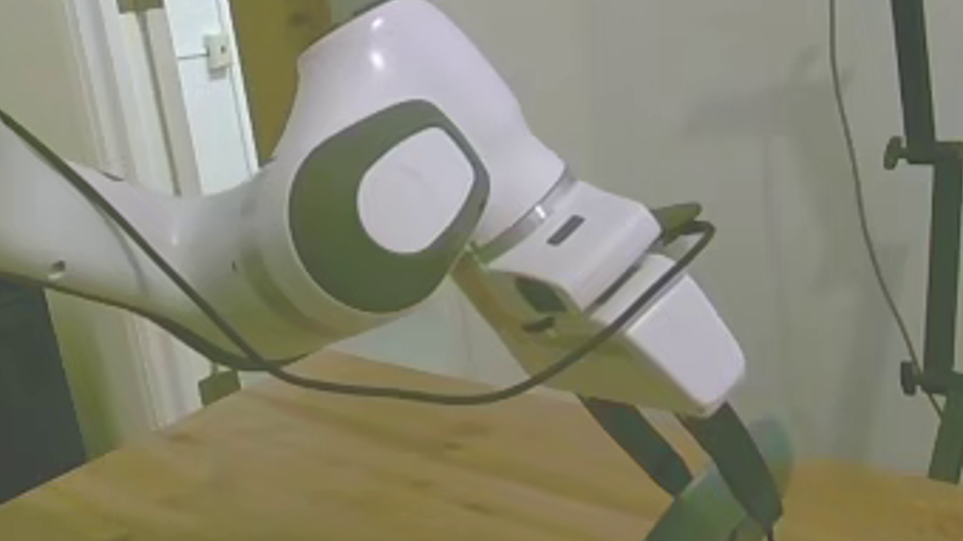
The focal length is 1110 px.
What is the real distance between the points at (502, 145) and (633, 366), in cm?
13.0
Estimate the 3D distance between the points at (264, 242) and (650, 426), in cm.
29.2
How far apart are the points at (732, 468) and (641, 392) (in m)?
0.066
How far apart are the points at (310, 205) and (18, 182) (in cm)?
13.9
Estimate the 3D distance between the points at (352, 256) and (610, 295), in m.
0.131
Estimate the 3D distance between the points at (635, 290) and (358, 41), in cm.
18.0
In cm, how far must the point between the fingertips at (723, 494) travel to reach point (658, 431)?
5.5
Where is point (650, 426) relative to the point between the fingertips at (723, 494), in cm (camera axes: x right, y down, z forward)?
-3.9, -3.5, 2.9
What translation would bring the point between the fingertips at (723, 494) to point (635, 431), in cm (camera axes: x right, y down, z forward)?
-4.8, -3.2, 2.5
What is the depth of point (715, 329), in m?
0.539
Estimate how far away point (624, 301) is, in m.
0.532
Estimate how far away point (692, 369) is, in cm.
53.2
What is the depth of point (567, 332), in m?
0.610
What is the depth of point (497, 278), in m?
0.566
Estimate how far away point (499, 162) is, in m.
0.562
